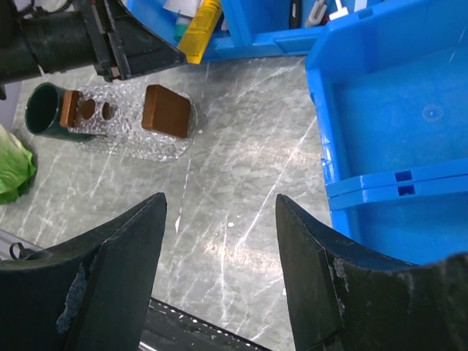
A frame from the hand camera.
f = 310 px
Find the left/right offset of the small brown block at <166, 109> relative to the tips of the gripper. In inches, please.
Around 3.2 inches left.
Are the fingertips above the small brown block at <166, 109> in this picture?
No.
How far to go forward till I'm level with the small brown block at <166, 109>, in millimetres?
Around 238 millimetres to go.
